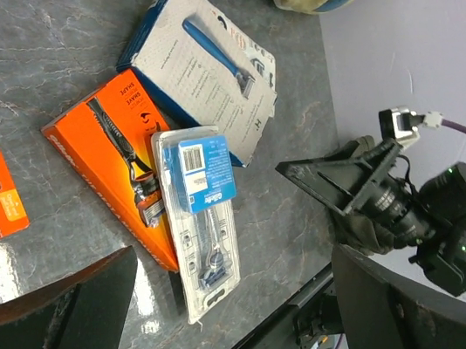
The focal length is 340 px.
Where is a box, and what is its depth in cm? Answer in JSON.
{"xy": [194, 70], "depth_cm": 35.3}
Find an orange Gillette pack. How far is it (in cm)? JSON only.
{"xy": [103, 134], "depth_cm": 28.7}
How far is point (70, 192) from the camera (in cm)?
28.3
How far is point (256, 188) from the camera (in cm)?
51.2
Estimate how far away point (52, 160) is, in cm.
27.3
